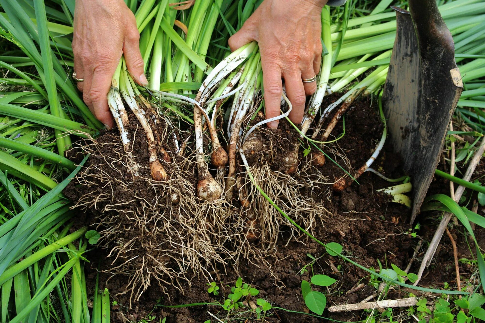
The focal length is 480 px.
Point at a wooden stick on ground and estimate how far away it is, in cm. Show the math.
Location: (375, 305)
Opposite edges: (328, 309), (416, 301)
Apparent size = sqrt((416 - 328)^2 + (309 - 301)^2) = 88 px
True size: about 11.4 cm
Depth = focal length * true size / apparent size = 480 * 11.4 / 88 = 62.2 cm
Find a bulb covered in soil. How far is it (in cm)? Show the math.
Location: (254, 149)
Opposite edges: (253, 135), (254, 163)
Apparent size = sqrt((254 - 253)^2 + (163 - 135)^2) = 28 px
True size: about 3.8 cm
Depth = focal length * true size / apparent size = 480 * 3.8 / 28 = 65.1 cm
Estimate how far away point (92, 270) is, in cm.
64.9
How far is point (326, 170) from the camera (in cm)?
70.1
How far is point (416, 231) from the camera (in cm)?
72.4
